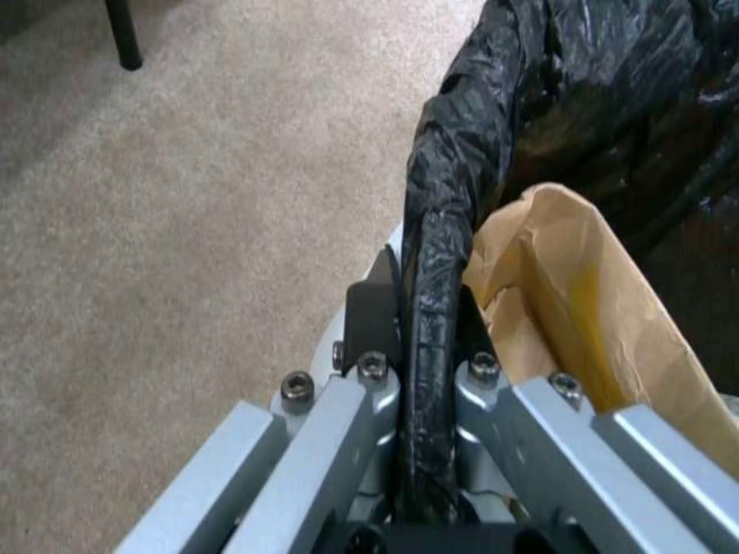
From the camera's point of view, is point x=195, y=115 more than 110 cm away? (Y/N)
N
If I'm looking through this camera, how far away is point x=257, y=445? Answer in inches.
around 2.9 in
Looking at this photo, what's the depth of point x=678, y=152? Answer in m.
around 0.167 m
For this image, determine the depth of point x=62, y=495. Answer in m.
around 0.307 m
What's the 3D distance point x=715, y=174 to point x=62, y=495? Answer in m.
around 0.459 m
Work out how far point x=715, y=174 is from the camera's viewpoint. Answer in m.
around 0.168 m
